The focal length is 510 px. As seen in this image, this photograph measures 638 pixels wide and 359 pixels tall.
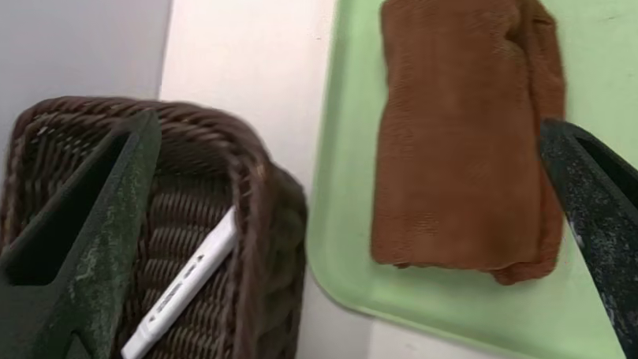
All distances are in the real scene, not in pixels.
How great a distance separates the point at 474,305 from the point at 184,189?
205 millimetres

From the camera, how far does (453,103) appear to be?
19.9cm

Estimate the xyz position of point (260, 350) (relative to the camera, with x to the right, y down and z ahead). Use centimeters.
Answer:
(-2.5, 7.4, 22.6)

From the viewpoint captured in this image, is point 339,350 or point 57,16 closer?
point 339,350

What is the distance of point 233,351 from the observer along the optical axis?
0.702 ft

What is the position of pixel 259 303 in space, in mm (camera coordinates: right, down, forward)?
(-25, 51, 214)

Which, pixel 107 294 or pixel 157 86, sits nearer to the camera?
pixel 107 294

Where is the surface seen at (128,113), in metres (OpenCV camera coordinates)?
(-0.094, -0.033, 0.249)

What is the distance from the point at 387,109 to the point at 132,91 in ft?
0.759

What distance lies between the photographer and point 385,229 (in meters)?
0.227

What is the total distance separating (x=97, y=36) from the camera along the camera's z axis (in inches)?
13.49

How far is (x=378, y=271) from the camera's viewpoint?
0.282 m

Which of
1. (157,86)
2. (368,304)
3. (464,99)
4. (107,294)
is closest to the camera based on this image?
(107,294)

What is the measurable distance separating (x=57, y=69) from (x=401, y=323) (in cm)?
26.3

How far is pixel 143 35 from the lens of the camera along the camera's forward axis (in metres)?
0.375

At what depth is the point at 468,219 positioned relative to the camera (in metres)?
0.201

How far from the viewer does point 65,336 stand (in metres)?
0.072

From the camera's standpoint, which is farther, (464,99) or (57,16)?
(57,16)

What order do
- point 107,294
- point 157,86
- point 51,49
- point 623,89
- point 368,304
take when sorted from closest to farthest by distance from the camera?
point 107,294 → point 623,89 → point 368,304 → point 51,49 → point 157,86

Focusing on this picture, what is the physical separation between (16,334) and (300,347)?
10.26 inches

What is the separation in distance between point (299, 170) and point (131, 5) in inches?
7.03

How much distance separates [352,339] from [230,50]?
21.0 centimetres

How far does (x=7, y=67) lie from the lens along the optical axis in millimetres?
298
